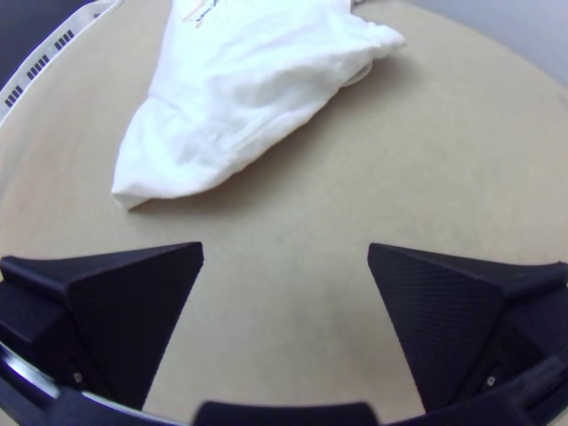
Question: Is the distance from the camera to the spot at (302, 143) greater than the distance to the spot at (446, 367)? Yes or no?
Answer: Yes

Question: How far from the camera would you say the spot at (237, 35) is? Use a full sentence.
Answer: The camera sees the spot at (237, 35) at a depth of 17.8 cm.

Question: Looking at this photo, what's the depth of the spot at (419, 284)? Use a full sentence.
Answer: In this image, the depth of the spot at (419, 284) is roughly 7.3 cm.

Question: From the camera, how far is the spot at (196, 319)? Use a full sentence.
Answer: The camera is separated from the spot at (196, 319) by 16.8 cm.

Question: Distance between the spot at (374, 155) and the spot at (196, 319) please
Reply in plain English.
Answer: Straight-line distance, the spot at (374, 155) to the spot at (196, 319): 17.3 cm.

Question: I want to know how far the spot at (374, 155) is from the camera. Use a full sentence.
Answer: Judging by eye, the spot at (374, 155) is 19.2 cm from the camera.

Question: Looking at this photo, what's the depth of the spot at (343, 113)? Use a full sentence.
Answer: Measured from the camera, the spot at (343, 113) is 20.9 cm away.

